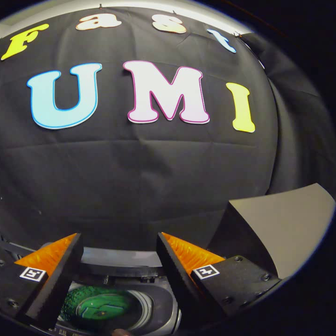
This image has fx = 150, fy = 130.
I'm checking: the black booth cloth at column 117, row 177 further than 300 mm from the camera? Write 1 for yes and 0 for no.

1

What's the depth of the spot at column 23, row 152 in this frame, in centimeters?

Approximately 41.4 cm

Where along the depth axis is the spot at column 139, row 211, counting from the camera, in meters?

Approximately 0.641 m

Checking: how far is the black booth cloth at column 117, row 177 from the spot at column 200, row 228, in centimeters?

Approximately 55.4 cm

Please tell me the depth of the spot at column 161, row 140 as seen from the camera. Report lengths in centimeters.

Approximately 58.8 cm

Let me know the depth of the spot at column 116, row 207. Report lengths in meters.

Approximately 0.607 m

